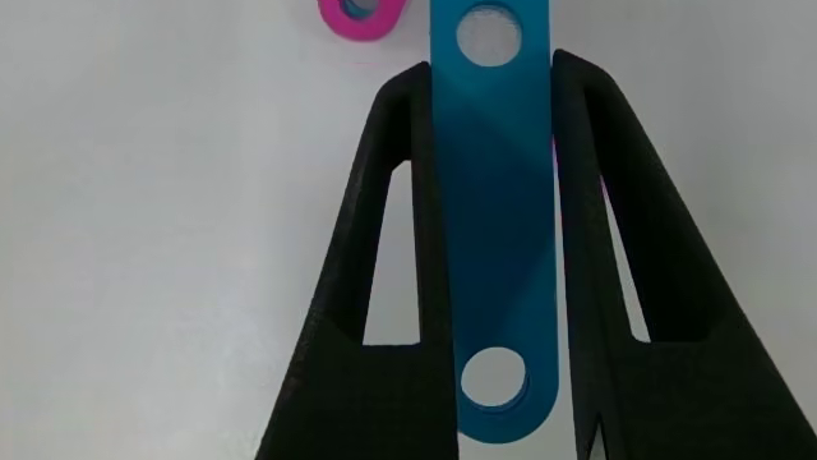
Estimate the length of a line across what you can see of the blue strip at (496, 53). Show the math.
Real size ≈ 1.9 cm
Opposite edges: (430, 55), (551, 52)
Apparent size = √((551 - 430)² + (55 - 52)²) = 121 px
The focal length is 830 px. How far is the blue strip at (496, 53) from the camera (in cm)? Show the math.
Distance from the camera = focal length × real size / apparent size = 830 × 1.9 / 121 = 13.0 cm
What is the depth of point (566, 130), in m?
0.118
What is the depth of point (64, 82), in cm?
19.7
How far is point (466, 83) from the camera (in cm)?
12.8
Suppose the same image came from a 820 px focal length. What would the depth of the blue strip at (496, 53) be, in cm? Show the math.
Distance from the camera = focal length × real size / apparent size = 820 × 1.9 / 121 = 12.9 cm
